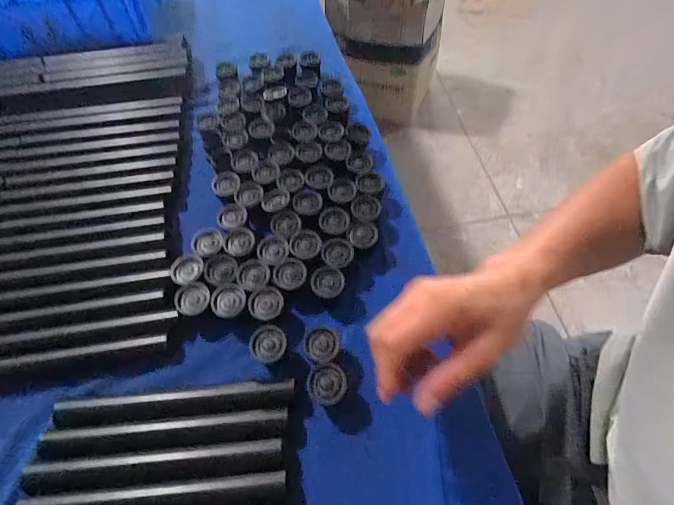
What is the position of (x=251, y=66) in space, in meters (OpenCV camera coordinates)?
(-0.132, -0.289, 0.581)

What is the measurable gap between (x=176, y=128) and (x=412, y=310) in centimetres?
44.4

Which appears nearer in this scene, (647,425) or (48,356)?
(647,425)

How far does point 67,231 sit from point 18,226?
6.2 cm

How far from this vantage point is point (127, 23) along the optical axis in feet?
1.974

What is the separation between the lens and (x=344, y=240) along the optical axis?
419 mm

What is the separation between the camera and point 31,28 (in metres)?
0.572

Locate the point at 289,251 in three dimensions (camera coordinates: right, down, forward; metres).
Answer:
(-0.052, -0.002, 0.413)

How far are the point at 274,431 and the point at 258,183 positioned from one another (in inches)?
11.00

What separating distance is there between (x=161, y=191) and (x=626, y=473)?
0.552 m

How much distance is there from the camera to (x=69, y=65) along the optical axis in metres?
0.586

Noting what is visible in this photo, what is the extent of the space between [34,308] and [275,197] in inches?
11.15

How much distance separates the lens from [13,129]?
53.6cm

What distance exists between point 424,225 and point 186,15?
34.36 inches

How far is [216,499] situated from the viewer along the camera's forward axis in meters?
0.305

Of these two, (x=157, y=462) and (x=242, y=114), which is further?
(x=242, y=114)

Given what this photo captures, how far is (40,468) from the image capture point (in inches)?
12.67

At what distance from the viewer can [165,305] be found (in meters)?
0.398

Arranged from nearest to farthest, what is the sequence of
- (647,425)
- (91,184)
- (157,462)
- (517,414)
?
1. (647,425)
2. (157,462)
3. (517,414)
4. (91,184)

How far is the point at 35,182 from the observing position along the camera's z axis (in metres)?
0.488

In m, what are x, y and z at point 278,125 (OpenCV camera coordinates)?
(-0.079, -0.173, 0.512)

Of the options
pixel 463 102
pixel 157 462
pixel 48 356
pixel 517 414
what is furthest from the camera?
pixel 463 102

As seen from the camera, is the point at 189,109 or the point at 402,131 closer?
the point at 189,109
